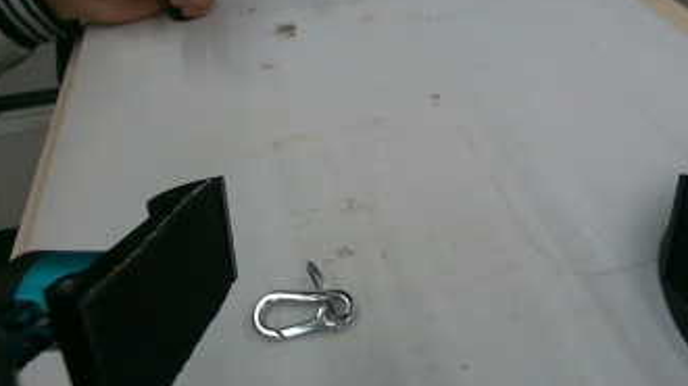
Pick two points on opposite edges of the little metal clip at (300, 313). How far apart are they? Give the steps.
Physical size ≈ 3.5 cm
Opposite edges: (270, 337), (331, 290)
Apparent size = √((331 - 270)² + (337 - 290)²) = 77 px
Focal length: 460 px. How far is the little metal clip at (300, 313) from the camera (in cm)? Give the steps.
Depth = focal length × physical size / apparent size = 460 × 3.5 / 77 = 20.9 cm
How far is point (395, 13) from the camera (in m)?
0.420
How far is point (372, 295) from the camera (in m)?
0.226
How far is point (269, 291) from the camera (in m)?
0.228
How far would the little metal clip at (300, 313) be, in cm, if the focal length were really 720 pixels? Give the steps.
Depth = focal length × physical size / apparent size = 720 × 3.5 / 77 = 32.7 cm
